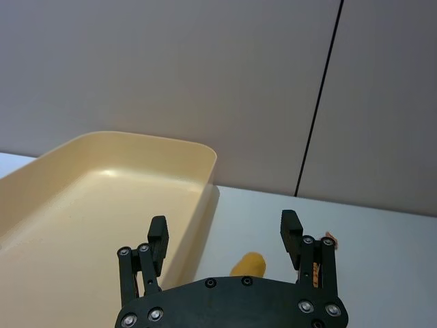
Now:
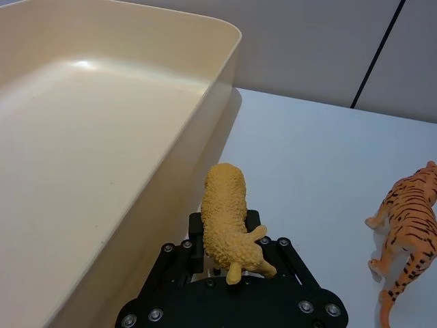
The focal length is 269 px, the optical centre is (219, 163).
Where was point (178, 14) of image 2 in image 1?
[176, 142]
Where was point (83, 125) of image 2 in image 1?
[112, 217]
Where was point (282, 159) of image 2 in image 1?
[248, 235]
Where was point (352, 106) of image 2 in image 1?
[295, 195]
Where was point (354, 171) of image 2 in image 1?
hidden
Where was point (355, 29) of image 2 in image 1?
[288, 148]
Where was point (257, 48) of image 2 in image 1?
[228, 160]
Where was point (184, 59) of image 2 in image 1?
[179, 168]
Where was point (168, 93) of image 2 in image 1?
[169, 192]
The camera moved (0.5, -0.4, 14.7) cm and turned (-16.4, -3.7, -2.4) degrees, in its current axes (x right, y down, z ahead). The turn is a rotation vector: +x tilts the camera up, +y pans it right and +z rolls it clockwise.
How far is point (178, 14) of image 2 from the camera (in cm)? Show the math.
In image 1: (176, 142)
Lens distortion: small
With the camera's turn undone = (176, 142) rotated by (16.4, 3.7, 2.4) degrees = (194, 59)
Parallax in y = 59 - 14 = 45 px
Pixels from centre = 59 - 163 = -104 px
Depth = (focal length · move down - pixels from centre · move ahead) / parallax = (269 · (-0.4) - (-104) · 14.7) / 45 = (-107.6 - (-1528.8)) / 45 = 1421.2 / 45 = 31.6 cm
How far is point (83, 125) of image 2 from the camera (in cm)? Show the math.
In image 1: (112, 217)
Lens distortion: small
With the camera's turn undone = (112, 217) rotated by (16.4, 3.7, 2.4) degrees = (133, 135)
Parallax in x = 133 - 83 = 50 px
Pixels from centre = 133 - 219 = -86 px
Depth = (focal length · move right - pixels from centre · move ahead) / parallax = (269 · 0.5 - (-86) · 14.7) / 50 = (134.5 - (-1264.2)) / 50 = 1398.7 / 50 = 28.0 cm
